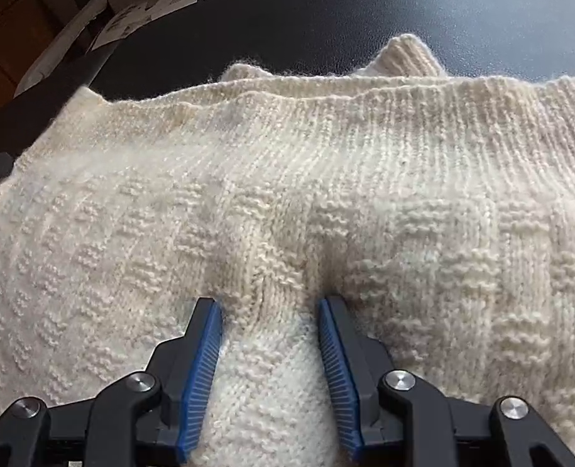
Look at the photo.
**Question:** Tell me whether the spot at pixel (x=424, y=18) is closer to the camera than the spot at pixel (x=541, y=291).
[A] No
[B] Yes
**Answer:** [A] No

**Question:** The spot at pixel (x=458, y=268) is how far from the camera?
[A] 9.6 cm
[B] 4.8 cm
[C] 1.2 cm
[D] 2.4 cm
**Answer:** [A] 9.6 cm

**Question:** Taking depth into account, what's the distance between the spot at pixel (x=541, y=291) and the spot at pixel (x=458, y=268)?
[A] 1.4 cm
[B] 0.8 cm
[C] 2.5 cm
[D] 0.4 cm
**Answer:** [C] 2.5 cm

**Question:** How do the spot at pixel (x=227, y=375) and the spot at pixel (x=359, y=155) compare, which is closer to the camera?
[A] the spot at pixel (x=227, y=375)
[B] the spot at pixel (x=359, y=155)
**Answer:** [A] the spot at pixel (x=227, y=375)

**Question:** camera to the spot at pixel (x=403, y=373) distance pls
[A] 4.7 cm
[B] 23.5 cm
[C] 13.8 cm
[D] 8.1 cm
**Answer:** [D] 8.1 cm

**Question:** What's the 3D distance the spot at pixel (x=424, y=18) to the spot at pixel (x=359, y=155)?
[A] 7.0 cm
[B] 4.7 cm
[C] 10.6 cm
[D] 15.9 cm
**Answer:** [D] 15.9 cm

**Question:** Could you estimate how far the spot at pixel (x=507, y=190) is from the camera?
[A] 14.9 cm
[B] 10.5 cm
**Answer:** [B] 10.5 cm

